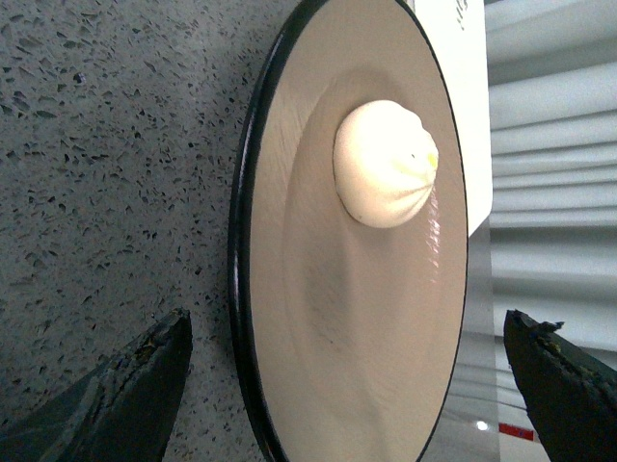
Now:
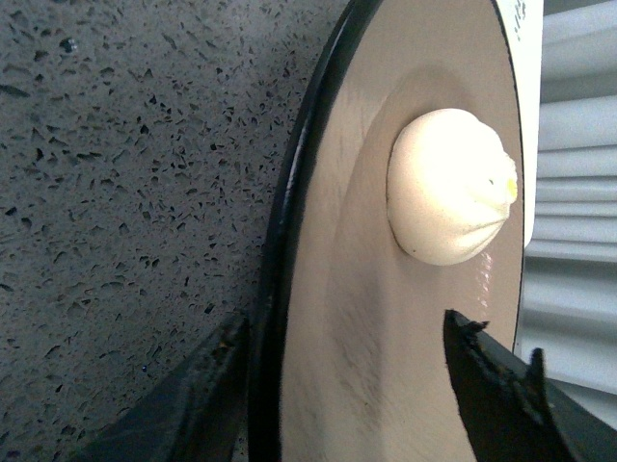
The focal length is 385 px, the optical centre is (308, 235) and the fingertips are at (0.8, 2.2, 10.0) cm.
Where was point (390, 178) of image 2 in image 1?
[335, 160]
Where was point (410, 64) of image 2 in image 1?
[340, 66]
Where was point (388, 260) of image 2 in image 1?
[341, 226]
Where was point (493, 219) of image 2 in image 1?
[418, 186]
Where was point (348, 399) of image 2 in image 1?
[316, 339]
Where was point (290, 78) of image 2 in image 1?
[248, 85]
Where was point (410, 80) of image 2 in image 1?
[342, 79]
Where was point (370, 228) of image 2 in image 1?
[322, 201]
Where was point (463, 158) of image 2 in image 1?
[389, 139]
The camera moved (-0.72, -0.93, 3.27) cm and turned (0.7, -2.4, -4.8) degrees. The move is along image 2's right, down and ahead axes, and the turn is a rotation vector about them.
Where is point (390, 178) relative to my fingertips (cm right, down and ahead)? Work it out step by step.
In image 1: (335, 160)
Lens distortion: small
Without the rotation = (335, 160) rotated by (-0.7, 2.4, 4.8) degrees = (357, 168)
Shift in x = 357 - 390 = -33 px
Pixels from centre = 357 - 308 = 49 px
Depth = (focal length × move right - pixels from centre × move ahead) / shift = (385 × (-0.72) - 49 × 3.27) / (-33) = (-277.2 - 160.23) / (-33) = -437.43 / (-33) = 13.3 cm
Right of the camera = (x - centre x) × depth / focal length = (390 - 308) × 13.3 / 385 = 2.8 cm
Down from the camera = (y - centre y) × depth / focal length = (178 - 235) × 13.3 / 385 = -2.0 cm
From the fingertips = (right, down, depth) - fingertips = (2.8, -2.0, 13.3) - (0.8, 2.2, 10.0) = (2.0, -4.2, 3.3) cm
Would closing now pinch that exact spot? no
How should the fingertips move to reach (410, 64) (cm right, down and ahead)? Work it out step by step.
In image 1: (340, 66)
Lens distortion: small
Without the rotation = (340, 66) rotated by (-0.7, 2.4, 4.8) degrees = (370, 75)
Shift in x = 370 - 410 = -40 px
Pixels from centre = 370 - 308 = 62 px
Depth = (focal length × move right - pixels from centre × move ahead) / shift = (385 × (-0.72) - 62 × 3.27) / (-40) = (-277.2 - 202.74) / (-40) = -479.94 / (-40) = 12.0 cm
Right of the camera = (x - centre x) × depth / focal length = (410 - 308) × 12.0 / 385 = 3.2 cm
Down from the camera = (y - centre y) × depth / focal length = (64 - 235) × 12.0 / 385 = -5.3 cm
From the fingertips = (right, down, depth) - fingertips = (3.2, -5.3, 12.0) - (0.8, 2.2, 10.0) = (2.4, -7.5, 2.0) cm
Would closing now pinch that exact spot? no
